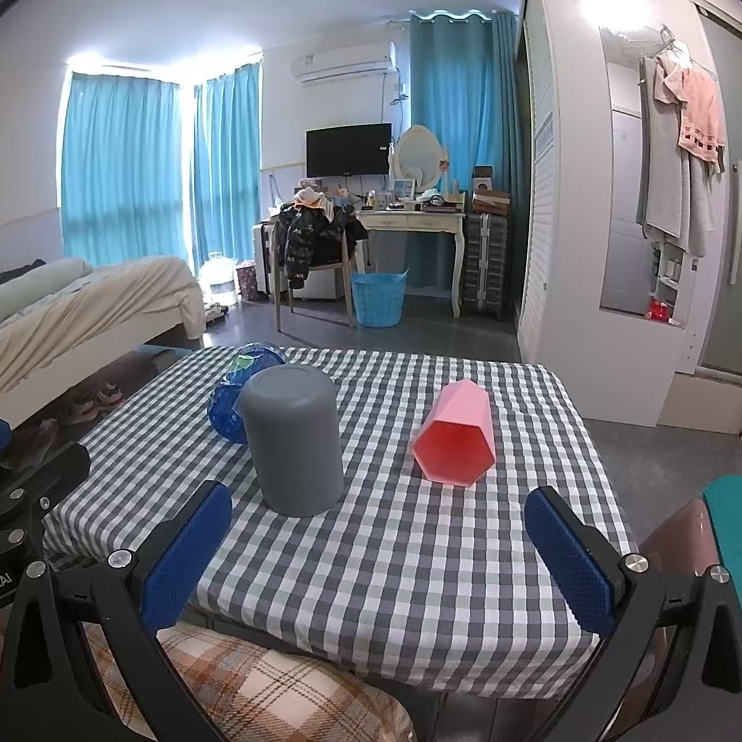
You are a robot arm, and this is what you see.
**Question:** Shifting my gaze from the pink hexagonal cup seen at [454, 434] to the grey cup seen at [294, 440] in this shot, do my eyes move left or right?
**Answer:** left

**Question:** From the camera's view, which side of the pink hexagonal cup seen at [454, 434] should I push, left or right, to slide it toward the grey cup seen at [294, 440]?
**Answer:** right

